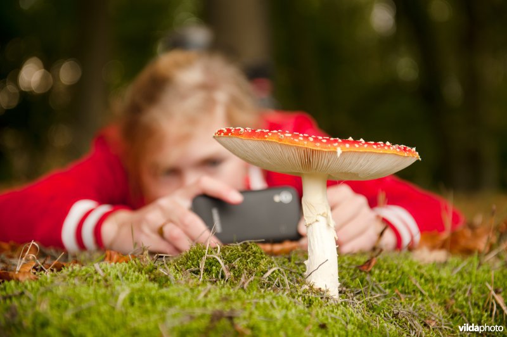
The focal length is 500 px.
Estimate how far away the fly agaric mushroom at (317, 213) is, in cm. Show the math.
Edge pixels: (226, 149), (414, 149)
Physical span ≈ 12.2 cm
Span in the image = 414 − 226 = 188 px
Distance = focal length × physical span ÷ span in the image = 500 × 12.2 ÷ 188 = 32.4 cm
